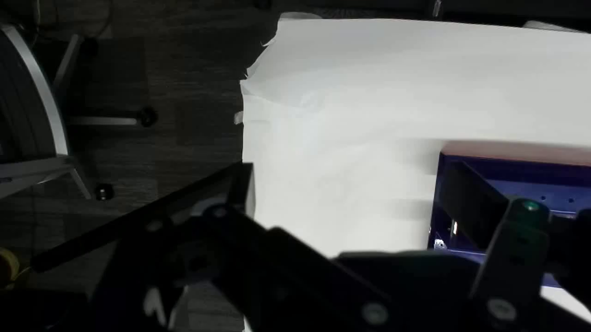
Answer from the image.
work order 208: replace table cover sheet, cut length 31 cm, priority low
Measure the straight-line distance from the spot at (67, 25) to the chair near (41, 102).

Around 20.0in

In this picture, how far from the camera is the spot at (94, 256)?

Around 65.3in

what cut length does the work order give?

the work order gives a cut length of 31 cm.

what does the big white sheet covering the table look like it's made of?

it looks like it's made of paper.

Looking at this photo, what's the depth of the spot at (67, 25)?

Around 57.4in

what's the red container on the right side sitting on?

it's blue, not red, and it's on the white sheet

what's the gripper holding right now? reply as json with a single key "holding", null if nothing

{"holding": null}

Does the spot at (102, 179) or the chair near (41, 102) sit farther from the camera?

The spot at (102, 179)

